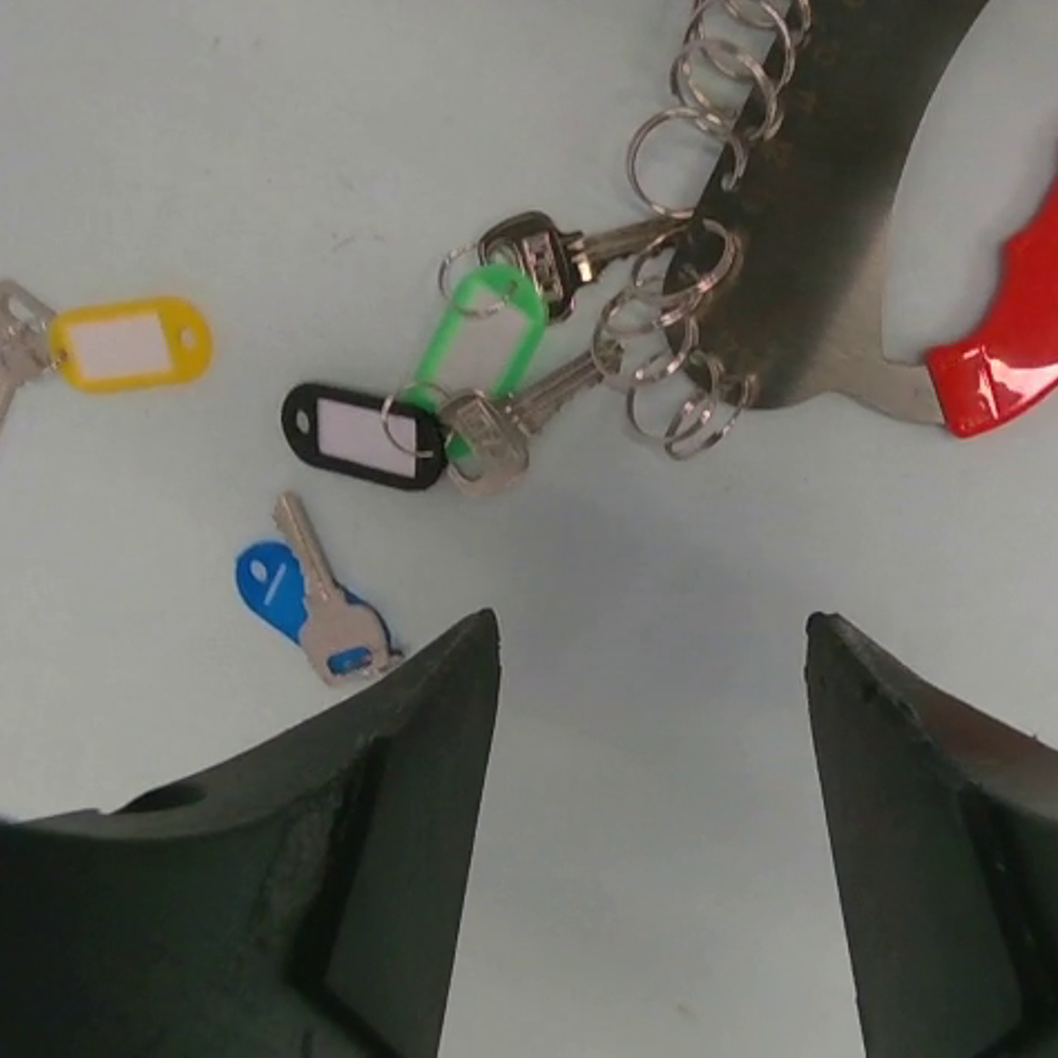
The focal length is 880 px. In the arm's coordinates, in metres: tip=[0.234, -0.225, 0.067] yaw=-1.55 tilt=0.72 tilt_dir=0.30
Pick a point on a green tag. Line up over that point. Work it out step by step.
Green tag: pixel (485, 322)
Going straight down, the gripper lands at: (710, 559)
Offset right in the image ≈ -0.052 m
Offset up in the image ≈ 0.054 m
Image right, in the arm's axes = (cos(yaw), sin(yaw)) = (cos(-1.55), sin(-1.55)) = (0.021, -1.000)
Image up, in the arm's axes = (-sin(yaw), cos(yaw)) = (1.000, 0.021)
Move = offset right × image right + offset up × image up = -0.052 × (0.021, -1.000) + 0.054 × (1.000, 0.021) = (0.053, 0.053) m
Goal = tip + move = (0.234, -0.225) + (0.053, 0.053) = (0.287, -0.172) m
Length of the move = √(0.053² + 0.053²) = 0.075 m
Lined up already (within 0.02 m)? 0.075 ≥ 0.02, so no
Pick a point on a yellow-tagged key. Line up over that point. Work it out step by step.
Yellow-tagged key: pixel (128, 347)
Going straight down, the gripper lands at: (710, 559)
Offset right in the image ≈ -0.152 m
Offset up in the image ≈ 0.051 m
Image right, in the arm's axes = (cos(yaw), sin(yaw)) = (cos(-1.55), sin(-1.55)) = (0.021, -1.000)
Image up, in the arm's axes = (-sin(yaw), cos(yaw)) = (1.000, 0.021)
Move = offset right × image right + offset up × image up = -0.152 × (0.021, -1.000) + 0.051 × (1.000, 0.021) = (0.048, 0.153) m
Goal = tip + move = (0.234, -0.225) + (0.048, 0.153) = (0.282, -0.072) m
Length of the move = √(0.048² + 0.153²) = 0.160 m
Lined up already (within 0.02 m)? 0.160 ≥ 0.02, so no
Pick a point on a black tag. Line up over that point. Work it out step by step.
Black tag: pixel (364, 434)
Going straight down, the gripper lands at: (710, 559)
Offset right in the image ≈ -0.083 m
Offset up in the image ≈ 0.029 m
Image right, in the arm's axes = (cos(yaw), sin(yaw)) = (cos(-1.55), sin(-1.55)) = (0.021, -1.000)
Image up, in the arm's axes = (-sin(yaw), cos(yaw)) = (1.000, 0.021)
Move = offset right × image right + offset up × image up = -0.083 × (0.021, -1.000) + 0.029 × (1.000, 0.021) = (0.027, 0.084) m
Goal = tip + move = (0.234, -0.225) + (0.027, 0.084) = (0.261, -0.141) m
Length of the move = √(0.027² + 0.084²) = 0.088 m
Lined up already (within 0.02 m)? 0.088 ≥ 0.02, so no
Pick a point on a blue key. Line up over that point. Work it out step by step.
Blue key: pixel (297, 601)
Going straight down, the gripper lands at: (710, 559)
Offset right in the image ≈ -0.110 m
Offset up in the image ≈ -0.016 m
Image right, in the arm's axes = (cos(yaw), sin(yaw)) = (cos(-1.55), sin(-1.55)) = (0.021, -1.000)
Image up, in the arm's axes = (-sin(yaw), cos(yaw)) = (1.000, 0.021)
Move = offset right × image right + offset up × image up = -0.110 × (0.021, -1.000) + (-0.016) × (1.000, 0.021) = (-0.018, 0.110) m
Goal = tip + move = (0.234, -0.225) + (-0.018, 0.110) = (0.216, -0.115) m
Length of the move = √((-0.018)² + 0.110²) = 0.111 m
Lined up already (within 0.02 m)? 0.111 ≥ 0.02, so no
